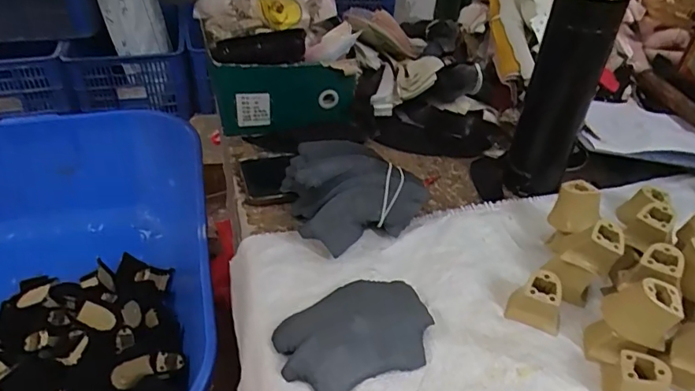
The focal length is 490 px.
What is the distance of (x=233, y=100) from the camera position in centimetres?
61.1

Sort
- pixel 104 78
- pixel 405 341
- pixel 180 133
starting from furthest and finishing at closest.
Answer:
pixel 104 78, pixel 180 133, pixel 405 341

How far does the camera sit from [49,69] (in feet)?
5.314

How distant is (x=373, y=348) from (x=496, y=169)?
33.2cm

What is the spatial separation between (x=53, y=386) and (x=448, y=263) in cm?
37.2

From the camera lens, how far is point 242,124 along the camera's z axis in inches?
25.03

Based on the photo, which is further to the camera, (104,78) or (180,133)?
(104,78)

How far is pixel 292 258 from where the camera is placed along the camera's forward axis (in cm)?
45.7

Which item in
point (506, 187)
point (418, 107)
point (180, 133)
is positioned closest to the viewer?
point (506, 187)

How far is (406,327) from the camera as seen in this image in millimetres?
396

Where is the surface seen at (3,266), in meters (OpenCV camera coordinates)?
(-0.548, 0.112, 0.788)

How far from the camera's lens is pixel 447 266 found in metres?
0.469

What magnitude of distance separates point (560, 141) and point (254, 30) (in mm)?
418

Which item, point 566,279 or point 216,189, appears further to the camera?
point 216,189

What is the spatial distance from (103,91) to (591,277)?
178.0 cm

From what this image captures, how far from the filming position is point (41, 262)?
806mm

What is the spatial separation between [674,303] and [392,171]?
0.258 m

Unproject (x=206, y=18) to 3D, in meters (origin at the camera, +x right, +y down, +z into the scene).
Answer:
(-0.201, -0.252, 0.704)

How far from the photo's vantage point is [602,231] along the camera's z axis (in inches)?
17.05

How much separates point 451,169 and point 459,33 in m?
0.282

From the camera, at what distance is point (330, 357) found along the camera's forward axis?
1.211 feet

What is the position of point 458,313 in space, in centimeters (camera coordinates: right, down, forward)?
(9.7, 10.3, 43.3)
